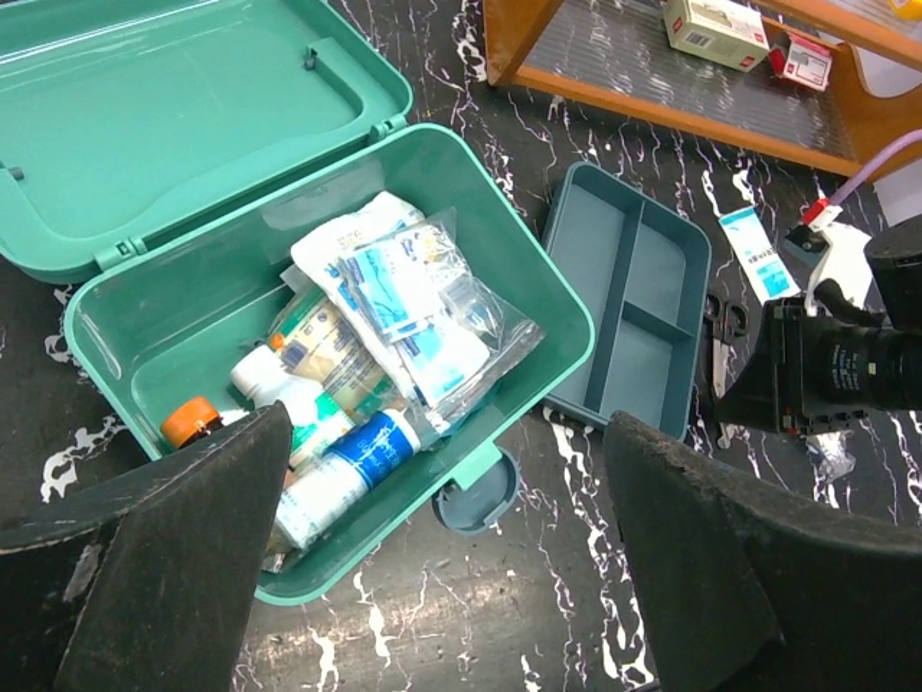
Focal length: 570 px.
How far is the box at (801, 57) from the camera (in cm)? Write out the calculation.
Actual span: about 5.0 cm
Edges: (794, 81), (808, 40)
Span in the image = sqrt((808 - 794)^2 + (81 - 40)^2) = 43 px
Depth = focal length * actual span / span in the image = 570 * 5.0 / 43 = 66.3 cm
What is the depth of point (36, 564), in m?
0.060
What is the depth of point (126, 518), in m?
0.078
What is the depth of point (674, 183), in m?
0.553
